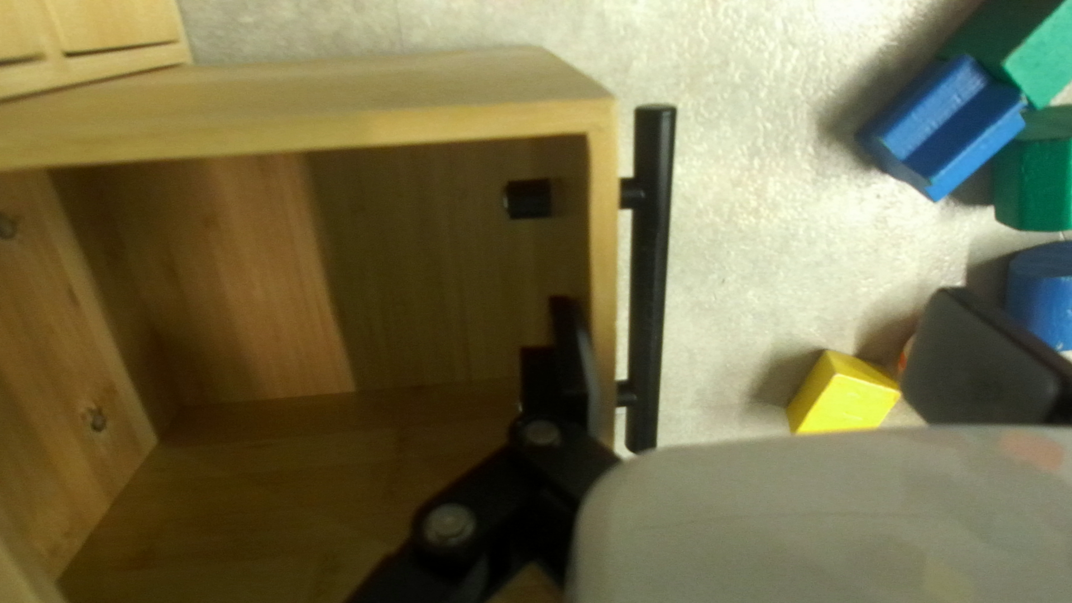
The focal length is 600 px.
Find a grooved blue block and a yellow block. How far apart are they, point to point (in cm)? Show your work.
Grooved blue block: pixel (943, 123), depth ≈ 22.6 cm
Yellow block: pixel (840, 393), depth ≈ 28.4 cm
Offset in the image plane ≈ 11.1 cm
Depth offset = 28.4 - 22.6 = 5.8 cm
Straight-line distance = √(offset in the image plane² + depth offset²) = √(11.1² + 5.8²) = 12.5 cm
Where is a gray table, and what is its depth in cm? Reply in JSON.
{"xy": [748, 223], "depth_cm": 27.3}
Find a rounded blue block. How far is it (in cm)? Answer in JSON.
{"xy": [1038, 293], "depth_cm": 26.6}
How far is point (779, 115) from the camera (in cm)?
25.2
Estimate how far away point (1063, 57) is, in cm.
20.9
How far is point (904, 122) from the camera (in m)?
0.227
